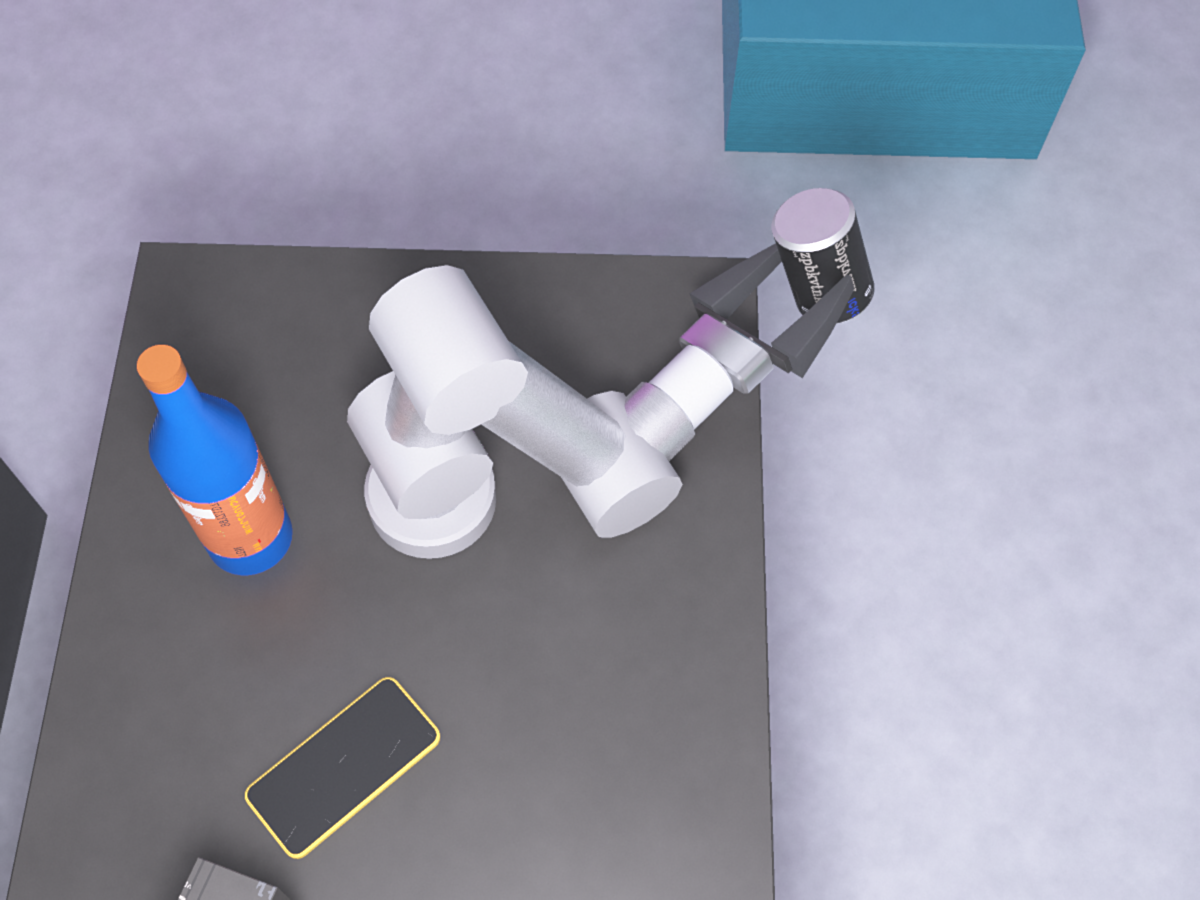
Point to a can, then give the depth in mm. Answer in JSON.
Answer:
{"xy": [822, 249], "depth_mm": 1238}

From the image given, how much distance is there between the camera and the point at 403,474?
1.130 meters

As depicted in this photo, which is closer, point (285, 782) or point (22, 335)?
point (285, 782)

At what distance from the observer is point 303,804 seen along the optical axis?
1152 mm

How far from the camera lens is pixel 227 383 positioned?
4.378 ft

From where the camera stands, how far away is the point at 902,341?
218.0 cm

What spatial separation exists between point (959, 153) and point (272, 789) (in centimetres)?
162.6

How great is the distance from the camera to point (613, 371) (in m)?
1.344

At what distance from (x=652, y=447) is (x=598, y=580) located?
12.9cm

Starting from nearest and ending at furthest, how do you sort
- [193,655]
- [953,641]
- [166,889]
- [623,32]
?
[166,889]
[193,655]
[953,641]
[623,32]

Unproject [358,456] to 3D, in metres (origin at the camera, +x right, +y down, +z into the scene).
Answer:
(-0.219, 0.006, 1.302)

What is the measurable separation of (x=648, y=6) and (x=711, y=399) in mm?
1431

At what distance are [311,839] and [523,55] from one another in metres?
1.617

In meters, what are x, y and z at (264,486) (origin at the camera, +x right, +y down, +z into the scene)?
(-0.271, 0.029, 1.159)

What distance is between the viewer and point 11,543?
6.280 feet

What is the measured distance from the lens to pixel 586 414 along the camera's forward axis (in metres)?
1.165

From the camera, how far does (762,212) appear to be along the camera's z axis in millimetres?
2285

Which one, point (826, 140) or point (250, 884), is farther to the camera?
point (826, 140)
